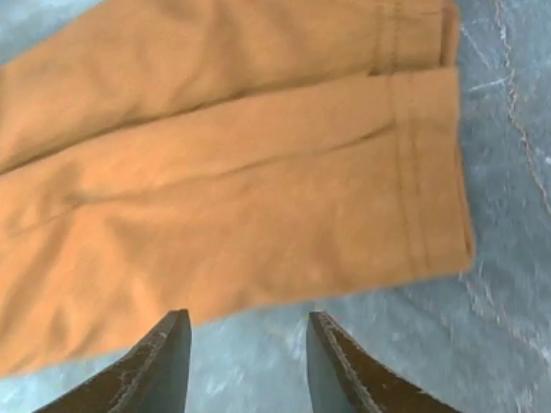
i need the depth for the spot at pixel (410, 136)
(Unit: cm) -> 15.7 centimeters
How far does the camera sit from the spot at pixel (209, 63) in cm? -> 15.4 centimeters
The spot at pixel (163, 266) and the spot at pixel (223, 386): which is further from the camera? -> the spot at pixel (223, 386)
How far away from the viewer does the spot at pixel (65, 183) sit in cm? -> 16.8 centimeters
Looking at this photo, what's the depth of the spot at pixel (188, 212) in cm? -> 17.2 centimeters
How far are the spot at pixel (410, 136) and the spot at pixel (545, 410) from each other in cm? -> 11.7 centimeters
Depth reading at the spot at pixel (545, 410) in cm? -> 19.8 centimeters
